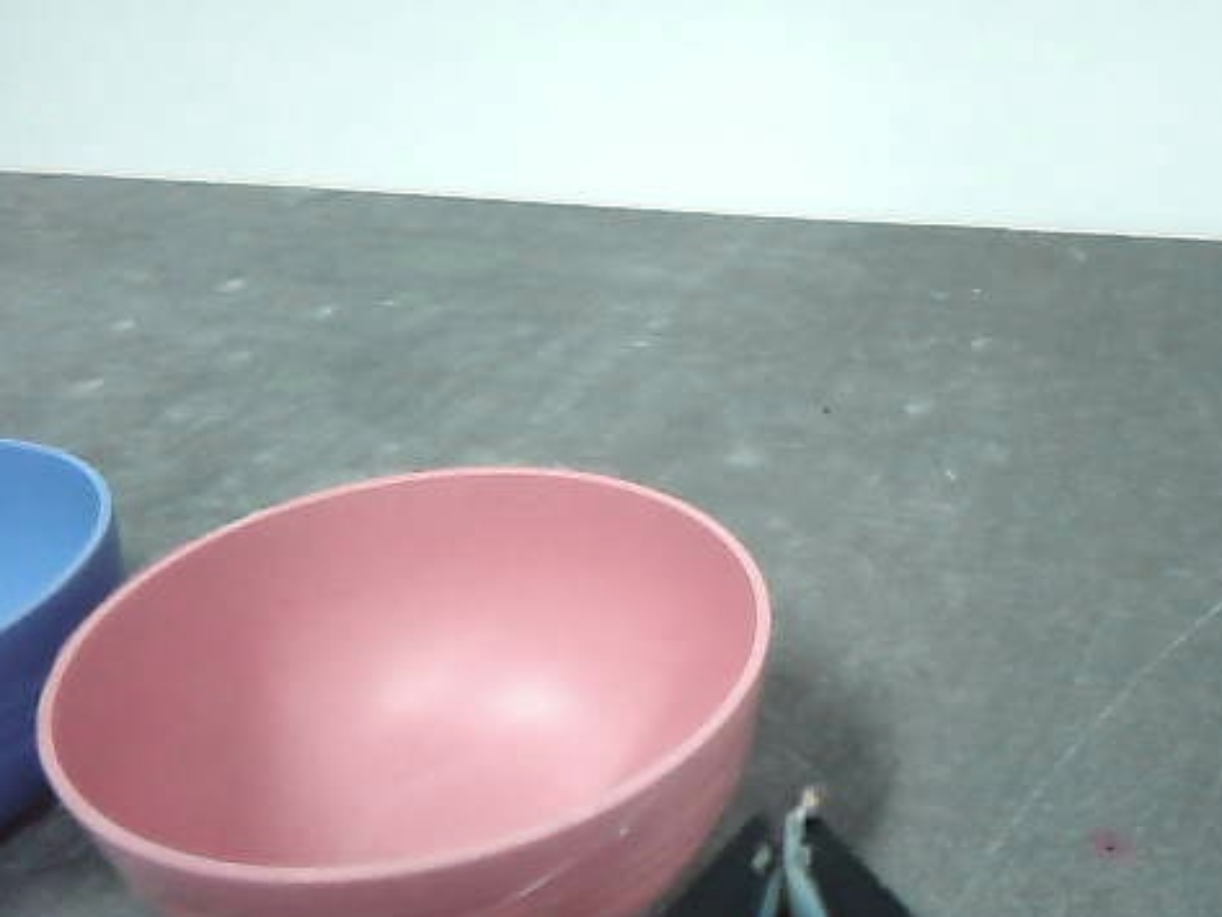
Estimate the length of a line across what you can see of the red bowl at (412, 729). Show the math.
Physical size ~ 12.7 cm
Opposite edges: (61, 797), (757, 681)
Size in the image = sqrt((757 - 61)**2 + (797 - 681)**2) = 706 px
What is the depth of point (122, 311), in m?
0.624
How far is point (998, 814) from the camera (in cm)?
30.3
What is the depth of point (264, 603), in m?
0.294
